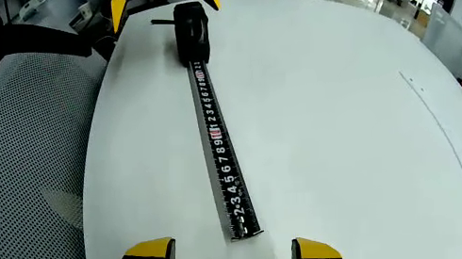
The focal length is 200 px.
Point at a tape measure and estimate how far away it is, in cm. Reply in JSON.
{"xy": [219, 152], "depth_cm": 18.8}
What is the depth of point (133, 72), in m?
0.26
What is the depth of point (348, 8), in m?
0.51
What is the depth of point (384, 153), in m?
0.20
